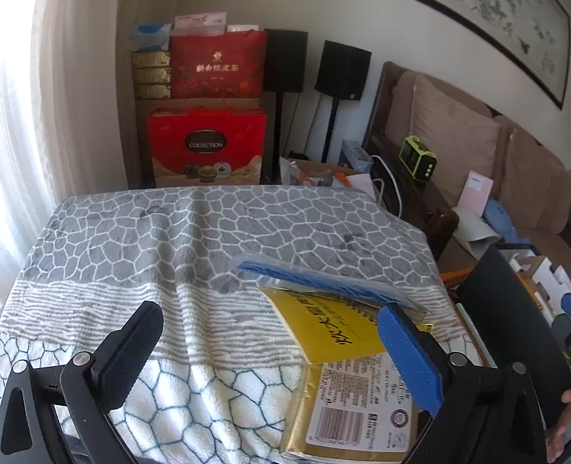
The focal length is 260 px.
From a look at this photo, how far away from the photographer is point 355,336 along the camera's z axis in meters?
0.160

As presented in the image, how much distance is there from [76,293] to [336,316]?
28.7 centimetres

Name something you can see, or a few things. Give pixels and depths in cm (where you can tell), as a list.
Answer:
- grey patterned blanket [188,245]: 29.9 cm
- clear blue-edged bag [314,279]

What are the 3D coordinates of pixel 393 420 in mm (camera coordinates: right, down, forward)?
(81, 135, 137)

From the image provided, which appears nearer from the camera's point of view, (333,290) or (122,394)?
(122,394)

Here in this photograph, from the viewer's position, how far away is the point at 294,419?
140mm

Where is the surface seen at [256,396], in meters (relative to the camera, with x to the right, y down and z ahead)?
(-0.022, 0.139, 0.186)

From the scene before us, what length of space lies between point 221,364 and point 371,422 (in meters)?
0.137

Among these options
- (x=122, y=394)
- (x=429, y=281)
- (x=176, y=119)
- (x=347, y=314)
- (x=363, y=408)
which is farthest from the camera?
(x=176, y=119)

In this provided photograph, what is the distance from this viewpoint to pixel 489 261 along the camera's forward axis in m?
0.318

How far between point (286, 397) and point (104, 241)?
30.1 centimetres

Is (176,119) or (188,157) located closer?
(176,119)

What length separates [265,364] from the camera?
0.212 meters

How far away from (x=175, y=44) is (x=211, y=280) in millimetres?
687

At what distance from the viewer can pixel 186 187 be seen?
0.411m

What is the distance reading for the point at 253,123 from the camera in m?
0.653

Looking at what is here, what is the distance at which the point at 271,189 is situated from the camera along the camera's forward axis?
44.9cm

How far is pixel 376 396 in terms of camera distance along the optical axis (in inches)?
6.05
